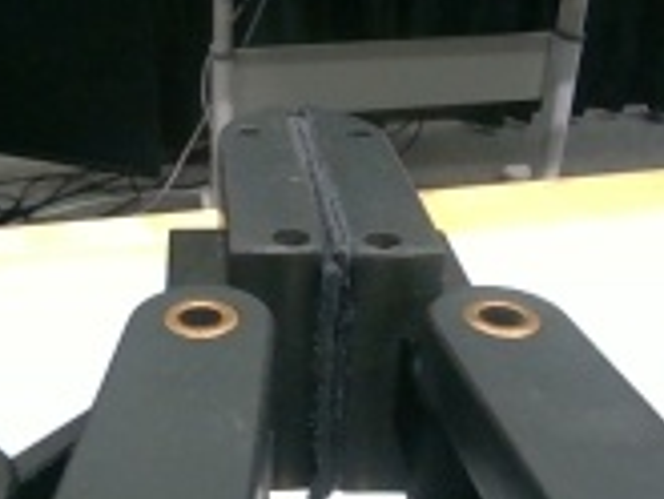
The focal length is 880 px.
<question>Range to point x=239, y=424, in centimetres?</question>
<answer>It's about 6.5 cm away.</answer>
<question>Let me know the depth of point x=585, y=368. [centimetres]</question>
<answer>That's 7.4 cm.</answer>
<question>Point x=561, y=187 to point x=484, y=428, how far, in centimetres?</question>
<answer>About 53.6 cm apart.</answer>
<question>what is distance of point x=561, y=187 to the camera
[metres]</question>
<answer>The camera is 0.585 m from point x=561, y=187.</answer>
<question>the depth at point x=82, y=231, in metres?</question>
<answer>I'd estimate 0.512 m.</answer>
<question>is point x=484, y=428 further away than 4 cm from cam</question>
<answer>yes</answer>
